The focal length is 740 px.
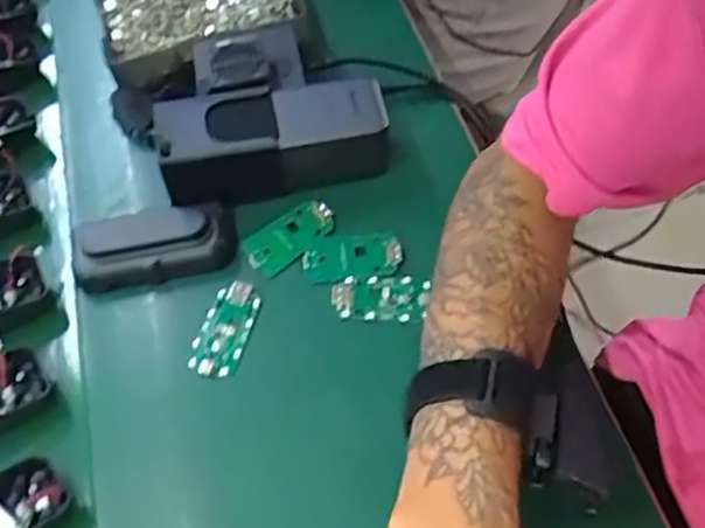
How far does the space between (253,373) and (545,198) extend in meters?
0.21

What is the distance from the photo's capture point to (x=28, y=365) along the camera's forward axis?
1.537ft

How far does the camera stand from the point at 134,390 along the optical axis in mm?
460

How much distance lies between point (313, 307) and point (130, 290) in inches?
4.90

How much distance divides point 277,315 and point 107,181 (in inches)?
7.08

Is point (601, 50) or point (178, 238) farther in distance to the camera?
point (178, 238)

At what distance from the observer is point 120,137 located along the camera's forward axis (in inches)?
22.76

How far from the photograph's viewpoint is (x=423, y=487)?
1.058 feet

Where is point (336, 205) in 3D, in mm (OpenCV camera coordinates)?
(-11, -43, 538)

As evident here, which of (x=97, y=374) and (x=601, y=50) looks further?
(x=97, y=374)

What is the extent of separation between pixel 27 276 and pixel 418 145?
29.4 centimetres

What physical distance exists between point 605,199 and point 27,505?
1.178 feet

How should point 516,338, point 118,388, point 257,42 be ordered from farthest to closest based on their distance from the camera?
point 257,42
point 118,388
point 516,338

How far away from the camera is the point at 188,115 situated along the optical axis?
50.4cm

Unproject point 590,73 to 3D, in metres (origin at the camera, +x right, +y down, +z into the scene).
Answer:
(0.113, -0.091, 0.353)

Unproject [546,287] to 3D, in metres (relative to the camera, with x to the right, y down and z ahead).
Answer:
(0.101, 0.012, 0.385)

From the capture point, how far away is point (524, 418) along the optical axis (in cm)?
34.2

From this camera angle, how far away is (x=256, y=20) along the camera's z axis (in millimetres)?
595

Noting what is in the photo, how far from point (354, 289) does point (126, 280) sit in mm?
151

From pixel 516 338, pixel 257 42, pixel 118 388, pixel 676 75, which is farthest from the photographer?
pixel 257 42

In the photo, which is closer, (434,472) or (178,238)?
(434,472)

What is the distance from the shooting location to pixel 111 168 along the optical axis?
1.833ft

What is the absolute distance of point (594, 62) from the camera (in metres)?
0.35
